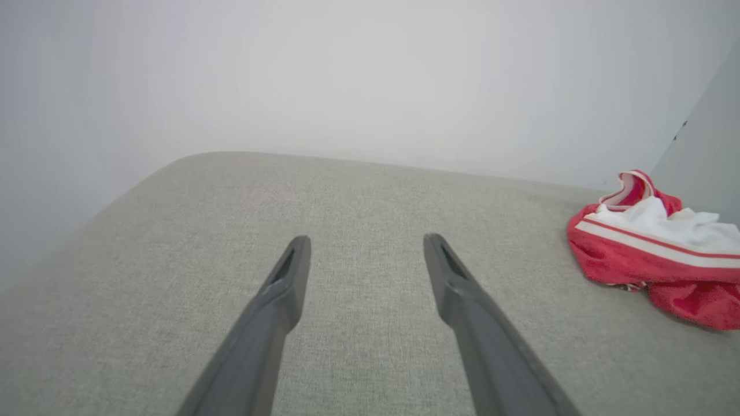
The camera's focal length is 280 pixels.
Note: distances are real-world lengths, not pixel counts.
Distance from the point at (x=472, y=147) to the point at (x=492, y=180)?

0.210 metres

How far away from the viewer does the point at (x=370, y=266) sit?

0.270 metres

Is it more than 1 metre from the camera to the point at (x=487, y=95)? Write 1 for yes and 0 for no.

0

